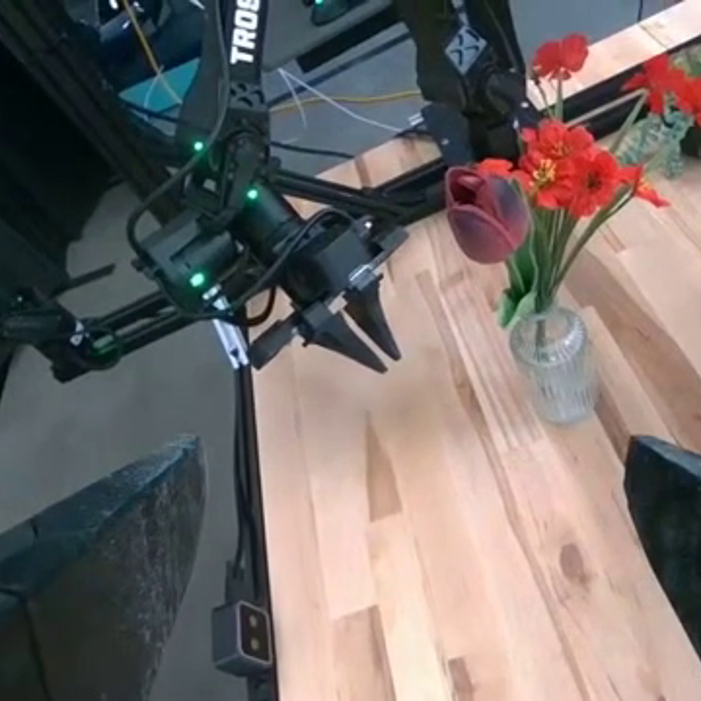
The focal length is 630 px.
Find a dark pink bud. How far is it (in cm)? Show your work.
Pixel: (483, 211)
Opposite edges: (448, 215), (528, 215)
Size in pixels = 528 - 448 = 80 px
True size ≈ 3.6 cm
Distance from the camera = focal length · true size / size in pixels = 630 · 3.6 / 80 = 28.4 cm
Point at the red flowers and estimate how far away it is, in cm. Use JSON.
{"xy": [573, 164], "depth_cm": 35.3}
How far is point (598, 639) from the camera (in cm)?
42.9
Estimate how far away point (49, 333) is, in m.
0.780
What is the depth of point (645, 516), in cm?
9.9
